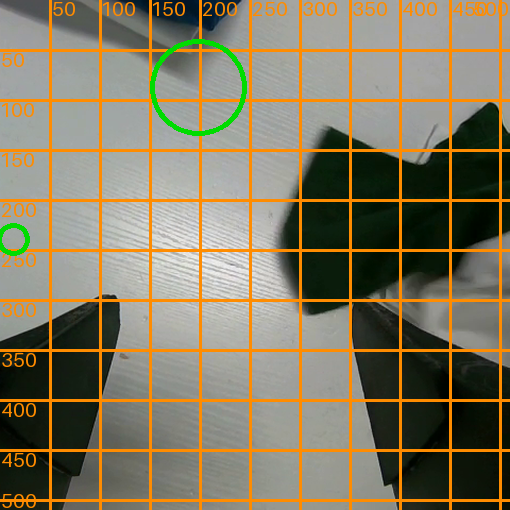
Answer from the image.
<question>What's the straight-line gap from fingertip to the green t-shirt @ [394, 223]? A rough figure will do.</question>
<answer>22 cm</answer>
